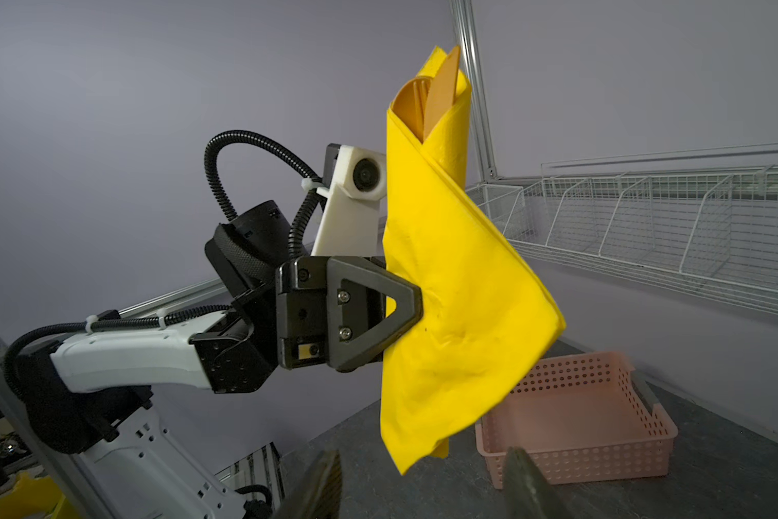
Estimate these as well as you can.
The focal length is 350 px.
Along the gripper's pointing direction, the yellow napkin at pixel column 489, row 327 lies ahead of the fingertips by 6 cm.
To line up with the yellow napkin, the gripper must shift right.
